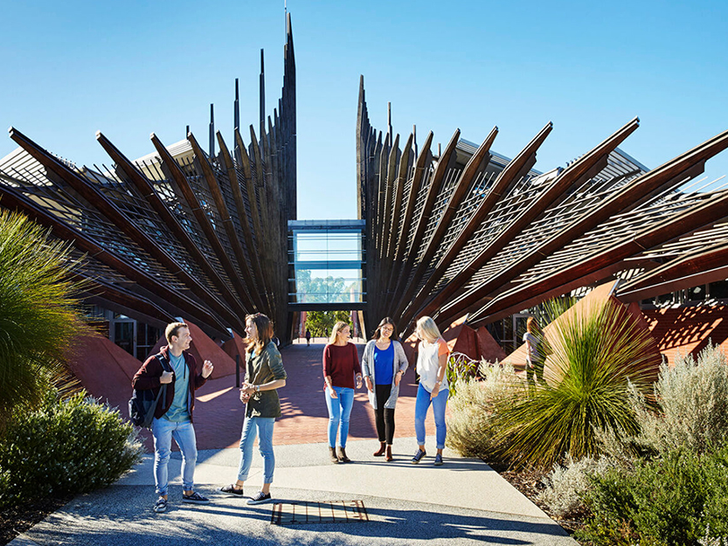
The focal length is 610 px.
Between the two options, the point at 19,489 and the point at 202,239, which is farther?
the point at 202,239

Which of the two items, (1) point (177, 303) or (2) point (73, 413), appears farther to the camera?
(1) point (177, 303)

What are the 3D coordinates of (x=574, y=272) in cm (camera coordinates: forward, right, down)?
(1361, 475, -2)

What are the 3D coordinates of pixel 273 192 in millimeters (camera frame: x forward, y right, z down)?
(32280, -4797, -4253)

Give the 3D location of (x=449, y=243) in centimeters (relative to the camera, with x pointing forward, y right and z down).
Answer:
(2221, 314, -109)

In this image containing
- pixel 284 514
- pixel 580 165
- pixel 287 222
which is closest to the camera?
pixel 284 514

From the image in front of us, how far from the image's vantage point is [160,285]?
18118 mm

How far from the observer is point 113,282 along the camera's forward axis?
16.7 meters

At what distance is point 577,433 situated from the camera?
6021mm

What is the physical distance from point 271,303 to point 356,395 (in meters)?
18.7

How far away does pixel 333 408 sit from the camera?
23.4ft

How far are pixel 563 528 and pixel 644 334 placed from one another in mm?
5101

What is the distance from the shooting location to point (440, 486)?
6.02m

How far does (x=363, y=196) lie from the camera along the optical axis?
3839 cm

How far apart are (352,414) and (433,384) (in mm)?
4247

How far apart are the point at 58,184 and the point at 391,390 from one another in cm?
1364

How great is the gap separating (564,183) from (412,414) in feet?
24.5

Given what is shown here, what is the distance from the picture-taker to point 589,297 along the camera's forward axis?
36.0 ft

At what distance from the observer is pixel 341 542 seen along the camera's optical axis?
453 centimetres

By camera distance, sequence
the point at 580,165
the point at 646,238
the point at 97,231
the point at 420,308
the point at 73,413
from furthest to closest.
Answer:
the point at 420,308
the point at 97,231
the point at 580,165
the point at 646,238
the point at 73,413

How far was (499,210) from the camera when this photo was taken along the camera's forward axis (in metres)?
19.1

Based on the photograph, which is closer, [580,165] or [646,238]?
[646,238]

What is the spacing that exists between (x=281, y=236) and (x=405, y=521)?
1269 inches
